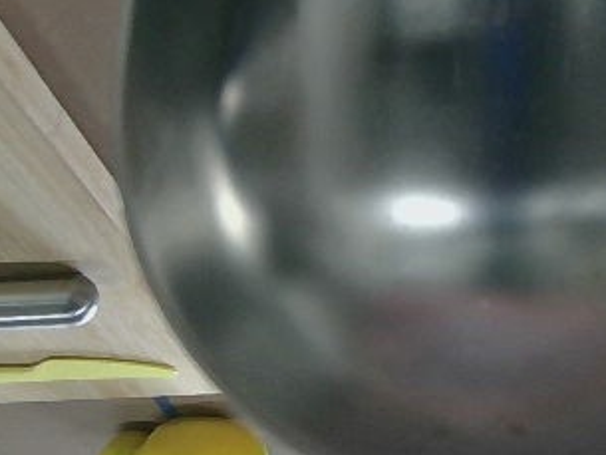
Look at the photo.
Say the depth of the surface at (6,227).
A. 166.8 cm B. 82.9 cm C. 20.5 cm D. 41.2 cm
D
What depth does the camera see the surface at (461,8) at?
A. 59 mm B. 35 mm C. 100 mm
C
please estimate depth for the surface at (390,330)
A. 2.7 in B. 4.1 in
B
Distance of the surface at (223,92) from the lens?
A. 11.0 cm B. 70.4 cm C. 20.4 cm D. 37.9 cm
A
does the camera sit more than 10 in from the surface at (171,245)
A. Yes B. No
B
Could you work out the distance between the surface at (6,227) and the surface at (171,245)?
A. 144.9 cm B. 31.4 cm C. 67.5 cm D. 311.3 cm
B
